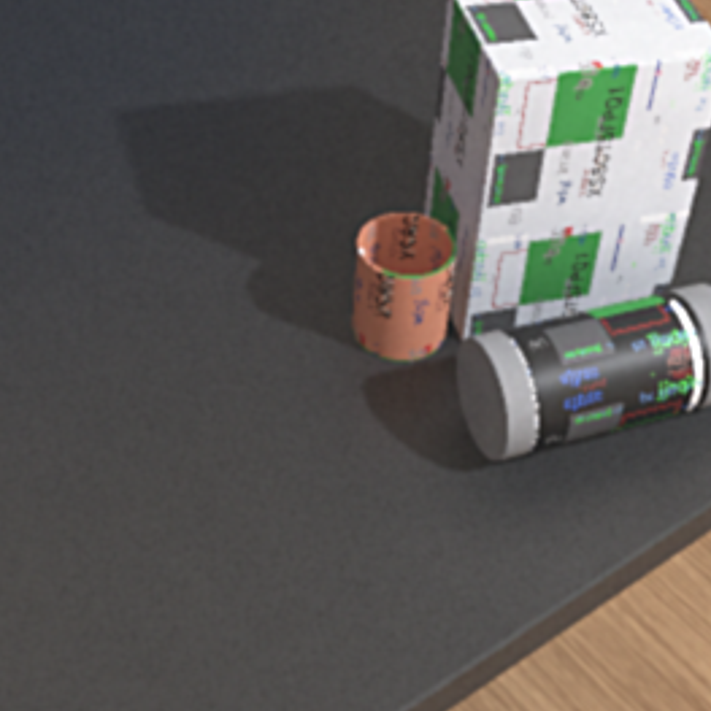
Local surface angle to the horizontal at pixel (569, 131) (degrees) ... 90
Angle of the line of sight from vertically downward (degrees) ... 45
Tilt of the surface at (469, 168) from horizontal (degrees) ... 90
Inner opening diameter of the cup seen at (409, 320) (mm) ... 48
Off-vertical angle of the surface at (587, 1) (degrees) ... 90
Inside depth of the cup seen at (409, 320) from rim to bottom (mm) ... 58
